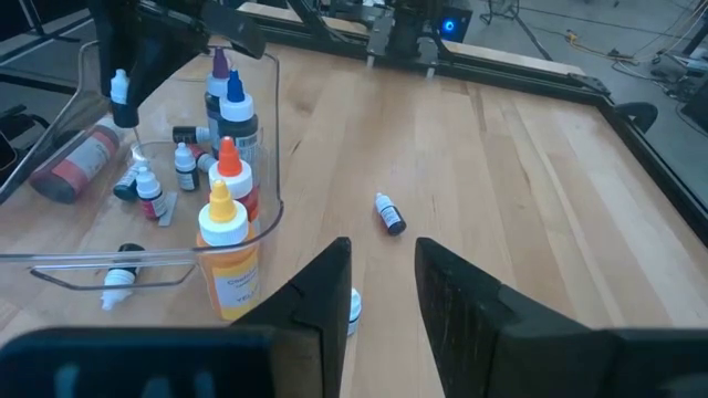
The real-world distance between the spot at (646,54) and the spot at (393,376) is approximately four hundred forty-two centimetres.
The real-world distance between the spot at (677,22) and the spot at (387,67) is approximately four hundred sixty centimetres.
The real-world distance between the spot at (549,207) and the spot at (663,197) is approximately eighteen centimetres.
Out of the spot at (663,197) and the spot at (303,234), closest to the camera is the spot at (303,234).
